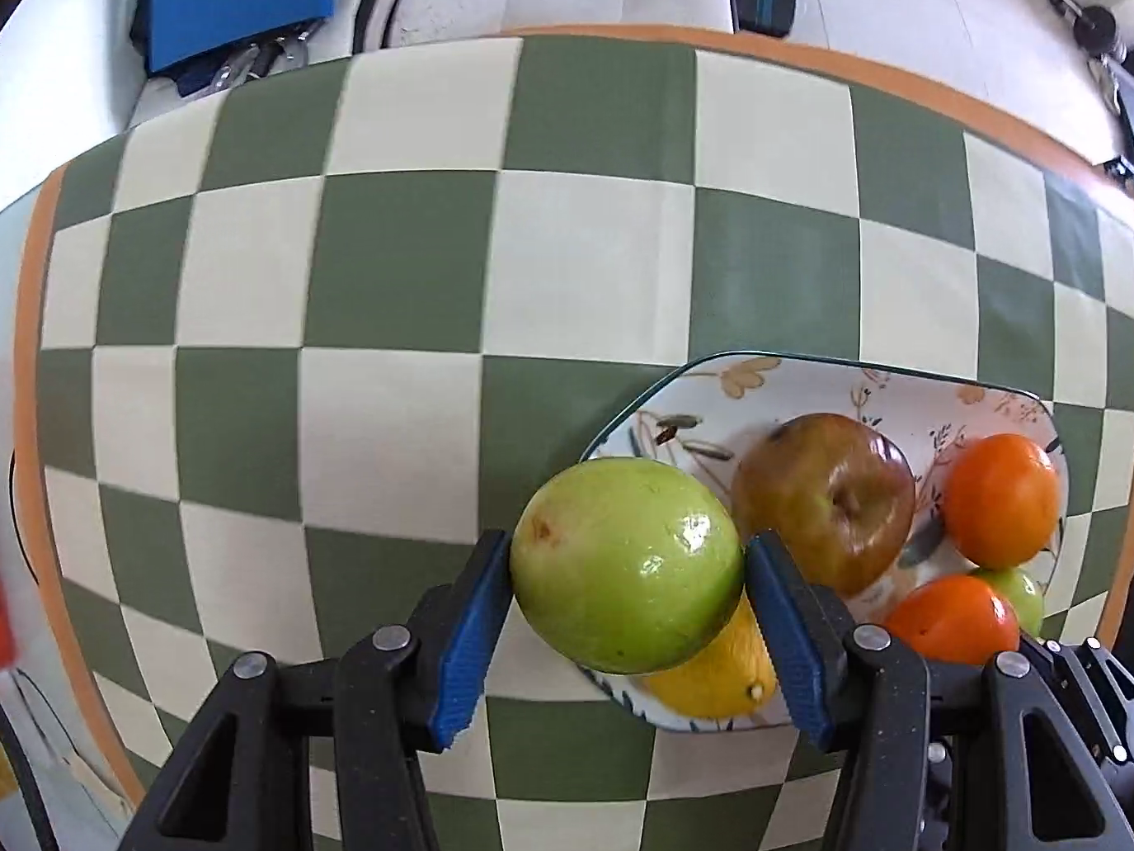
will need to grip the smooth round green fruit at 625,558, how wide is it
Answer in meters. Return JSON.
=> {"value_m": 0.050}
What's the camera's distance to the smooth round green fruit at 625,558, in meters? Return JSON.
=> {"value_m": 0.092}
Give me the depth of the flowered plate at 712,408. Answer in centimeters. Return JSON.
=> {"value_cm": 18.4}
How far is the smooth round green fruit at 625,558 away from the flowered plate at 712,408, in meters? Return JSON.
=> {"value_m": 0.101}
